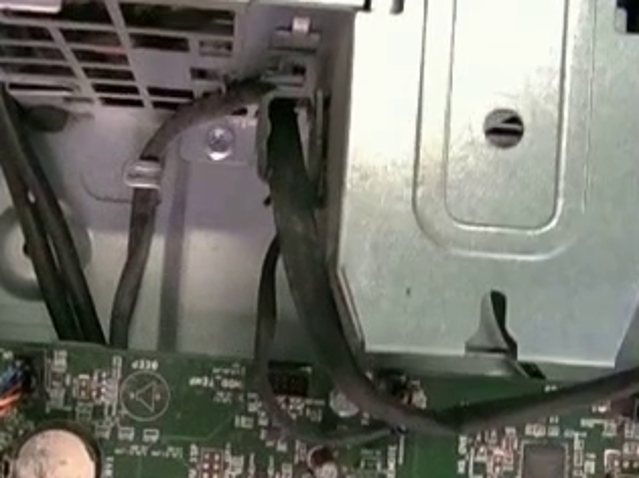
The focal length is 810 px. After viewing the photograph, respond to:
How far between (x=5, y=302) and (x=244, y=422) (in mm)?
73

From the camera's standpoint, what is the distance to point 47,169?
0.216 m

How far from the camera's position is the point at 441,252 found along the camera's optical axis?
12.6 cm

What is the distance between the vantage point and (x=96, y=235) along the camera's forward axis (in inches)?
8.48

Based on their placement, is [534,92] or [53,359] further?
[53,359]

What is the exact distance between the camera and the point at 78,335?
0.680ft

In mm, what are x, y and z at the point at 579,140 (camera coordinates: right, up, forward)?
(39, 15, 130)

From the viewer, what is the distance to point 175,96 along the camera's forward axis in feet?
0.636

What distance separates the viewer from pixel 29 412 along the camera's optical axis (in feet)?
0.635

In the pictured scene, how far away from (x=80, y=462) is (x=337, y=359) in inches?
3.34

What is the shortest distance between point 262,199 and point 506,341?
10.5 cm

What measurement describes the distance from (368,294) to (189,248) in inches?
3.96

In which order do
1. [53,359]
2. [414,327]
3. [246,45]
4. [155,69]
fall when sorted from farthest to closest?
[53,359] → [155,69] → [246,45] → [414,327]

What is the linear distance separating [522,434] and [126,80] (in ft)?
0.431

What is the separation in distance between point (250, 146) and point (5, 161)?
0.213ft

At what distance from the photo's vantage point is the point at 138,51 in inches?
6.23

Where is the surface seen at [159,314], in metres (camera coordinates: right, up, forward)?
(-0.043, -0.020, 0.214)

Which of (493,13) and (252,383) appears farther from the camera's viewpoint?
(252,383)

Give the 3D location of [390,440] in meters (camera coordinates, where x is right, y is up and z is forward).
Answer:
(0.018, -0.051, 0.206)

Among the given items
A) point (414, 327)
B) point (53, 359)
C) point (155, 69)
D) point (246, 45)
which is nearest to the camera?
point (414, 327)

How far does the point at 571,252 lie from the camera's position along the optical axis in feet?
0.421

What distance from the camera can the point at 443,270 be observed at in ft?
0.413
